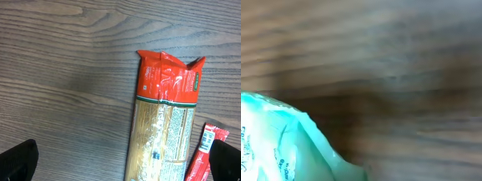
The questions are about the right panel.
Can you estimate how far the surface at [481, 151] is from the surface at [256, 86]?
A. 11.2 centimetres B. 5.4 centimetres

A.

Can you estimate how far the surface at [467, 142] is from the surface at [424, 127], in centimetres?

1.8 centimetres

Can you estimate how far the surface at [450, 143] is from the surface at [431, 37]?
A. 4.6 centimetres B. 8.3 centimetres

A.

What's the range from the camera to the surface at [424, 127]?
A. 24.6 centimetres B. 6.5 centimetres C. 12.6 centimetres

C.

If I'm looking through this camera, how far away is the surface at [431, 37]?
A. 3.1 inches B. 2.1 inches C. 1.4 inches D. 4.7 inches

D.

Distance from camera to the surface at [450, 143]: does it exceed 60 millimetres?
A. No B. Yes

B.

